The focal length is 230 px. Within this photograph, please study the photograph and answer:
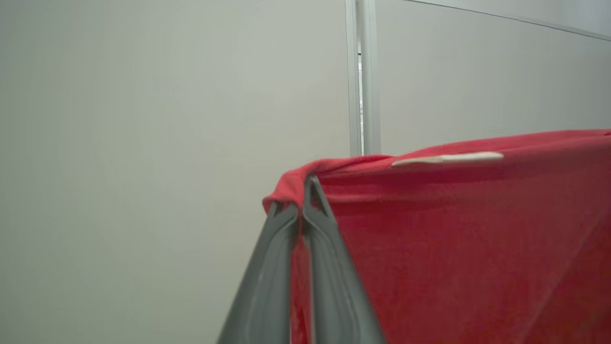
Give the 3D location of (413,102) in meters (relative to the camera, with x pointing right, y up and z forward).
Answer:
(0.269, 0.152, 0.579)

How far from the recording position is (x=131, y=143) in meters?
0.444

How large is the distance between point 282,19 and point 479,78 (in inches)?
20.90

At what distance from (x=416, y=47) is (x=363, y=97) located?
193 millimetres

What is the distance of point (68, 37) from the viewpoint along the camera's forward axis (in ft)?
1.396

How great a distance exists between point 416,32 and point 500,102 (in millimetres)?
304

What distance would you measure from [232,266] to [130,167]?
276 millimetres

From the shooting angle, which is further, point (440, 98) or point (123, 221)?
point (440, 98)

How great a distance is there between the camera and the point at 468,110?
608 millimetres

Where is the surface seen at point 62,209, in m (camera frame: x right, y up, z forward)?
(-0.447, -0.083, 0.413)

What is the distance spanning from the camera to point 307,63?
0.531 meters

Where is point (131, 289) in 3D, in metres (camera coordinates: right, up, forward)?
(-0.329, -0.238, 0.431)

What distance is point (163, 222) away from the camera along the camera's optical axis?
0.450 m

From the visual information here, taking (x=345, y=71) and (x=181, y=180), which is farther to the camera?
(x=345, y=71)

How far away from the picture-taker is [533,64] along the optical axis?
2.137 ft

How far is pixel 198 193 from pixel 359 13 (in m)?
0.550

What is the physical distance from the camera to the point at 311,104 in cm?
52.9

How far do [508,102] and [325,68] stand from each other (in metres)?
0.527

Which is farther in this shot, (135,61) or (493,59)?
(493,59)

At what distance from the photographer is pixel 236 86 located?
494 mm

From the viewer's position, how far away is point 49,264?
1.321 ft
